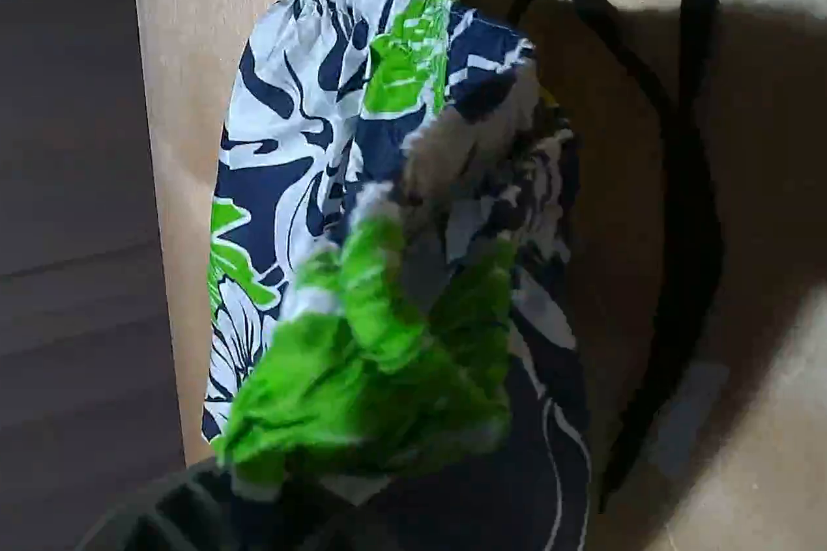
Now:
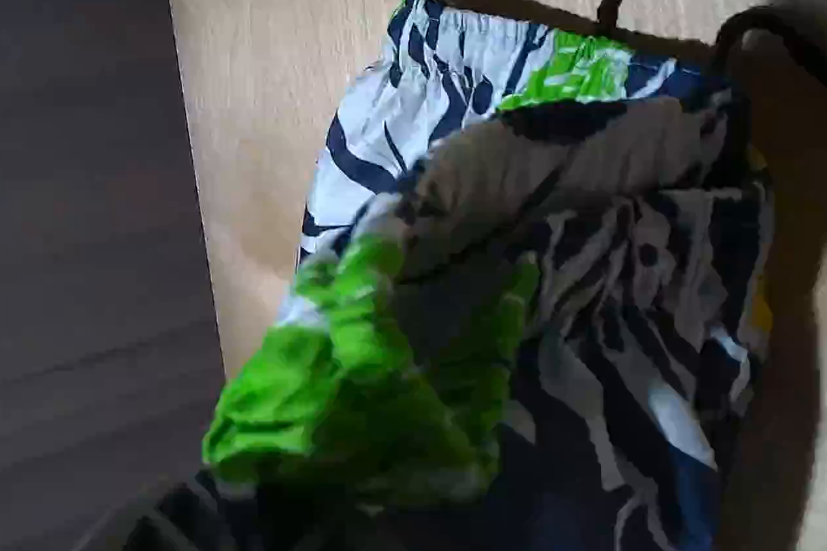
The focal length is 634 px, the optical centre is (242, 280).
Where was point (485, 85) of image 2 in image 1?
[362, 24]
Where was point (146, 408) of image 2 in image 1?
[102, 318]
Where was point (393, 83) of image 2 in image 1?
[295, 16]
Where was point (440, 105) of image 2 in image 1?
[330, 40]
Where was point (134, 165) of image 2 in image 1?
[101, 79]
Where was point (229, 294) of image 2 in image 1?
[169, 206]
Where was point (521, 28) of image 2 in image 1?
out of view
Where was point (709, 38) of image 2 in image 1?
out of view
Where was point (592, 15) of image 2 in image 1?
out of view
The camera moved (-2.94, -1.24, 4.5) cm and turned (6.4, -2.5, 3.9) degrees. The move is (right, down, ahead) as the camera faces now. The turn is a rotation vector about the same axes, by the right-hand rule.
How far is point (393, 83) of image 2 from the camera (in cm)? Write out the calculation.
Match in image 1: (295, 16)
Lens distortion: small
Without the rotation = (295, 16) rotated by (-6.4, 2.5, -3.9) degrees = (305, 91)
Parallax in x = 305 - 393 = -88 px
Pixels from centre = 305 - 242 = 63 px
Depth = (focal length * move right - pixels from centre * move ahead) / parallax = (634 * (-2.94) - 63 * 4.5) / (-88) = (-1863.96 - 283.5) / (-88) = -2147.46 / (-88) = 24.4 cm
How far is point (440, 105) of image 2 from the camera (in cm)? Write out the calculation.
Match in image 1: (330, 40)
Lens distortion: small
Without the rotation = (330, 40) rotated by (-6.4, 2.5, -3.9) degrees = (341, 111)
Parallax in x = 341 - 440 = -99 px
Pixels from centre = 341 - 242 = 99 px
Depth = (focal length * move right - pixels from centre * move ahead) / parallax = (634 * (-2.94) - 99 * 4.5) / (-99) = (-1863.96 - 445.5) / (-99) = -2309.46 / (-99) = 23.3 cm
